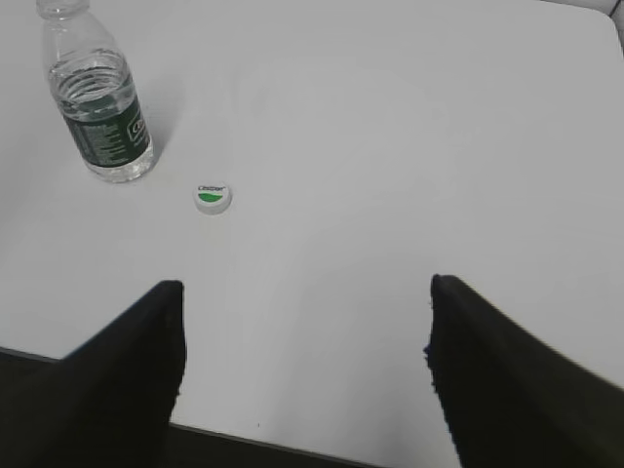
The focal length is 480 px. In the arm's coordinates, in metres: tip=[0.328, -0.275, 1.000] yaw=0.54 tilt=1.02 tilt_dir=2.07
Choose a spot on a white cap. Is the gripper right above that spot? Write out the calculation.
White cap: at (211, 197)
Going straight down, the gripper lands at: (283, 453)
Offset right in the image: about -0.066 m
Offset up in the image: about 0.197 m
Image right, in the arm's axes = (cos(yaw), sin(yaw)) = (cos(0.54), sin(0.54)) = (0.858, 0.514)
Image up, in the arm's axes = (-sin(yaw), cos(yaw)) = (-0.514, 0.858)
Move = offset right * image right + offset up * image up = -0.066 * (0.858, 0.514) + 0.197 * (-0.514, 0.858) = (-0.158, 0.135) m
Target = tip + move = (0.328, -0.275) + (-0.158, 0.135) = (0.170, -0.140) m
Distance to move = sqrt((-0.158)^2 + 0.135^2) = 0.208 m
Lined up (within 0.02 m)? 0.208 >= 0.02, so no
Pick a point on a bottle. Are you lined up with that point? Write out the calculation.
Bottle: at (90, 77)
Going straight down, the gripper lands at: (283, 453)
Offset right in the image: about -0.145 m
Offset up in the image: about 0.231 m
Image right, in the arm's axes = (cos(yaw), sin(yaw)) = (cos(0.54), sin(0.54)) = (0.858, 0.514)
Image up, in the arm's axes = (-sin(yaw), cos(yaw)) = (-0.514, 0.858)
Move = offset right * image right + offset up * image up = -0.145 * (0.858, 0.514) + 0.231 * (-0.514, 0.858) = (-0.243, 0.124) m
Target = tip + move = (0.328, -0.275) + (-0.243, 0.124) = (0.085, -0.151) m
Distance to move = sqrt((-0.243)^2 + 0.124^2) = 0.273 m
Lined up (within 0.02 m)? 0.273 >= 0.02, so no
